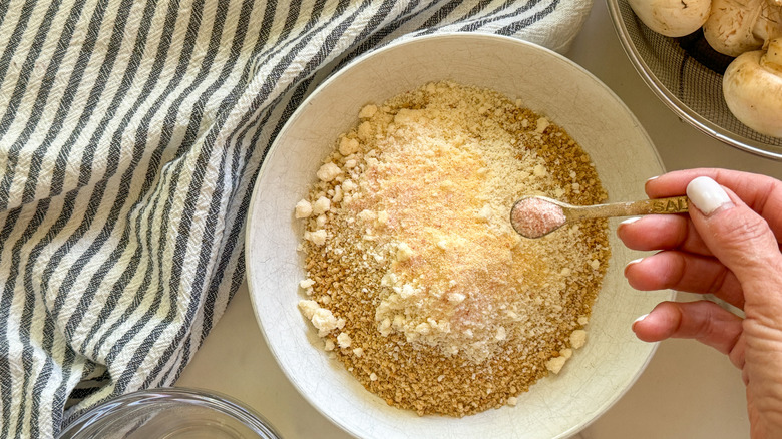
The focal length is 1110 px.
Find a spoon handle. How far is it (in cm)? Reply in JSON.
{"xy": [630, 208], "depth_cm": 45.0}
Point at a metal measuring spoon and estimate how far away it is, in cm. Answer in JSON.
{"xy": [564, 212], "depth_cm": 46.1}
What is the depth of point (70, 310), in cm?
49.5
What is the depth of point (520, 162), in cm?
47.9
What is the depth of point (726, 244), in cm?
41.3
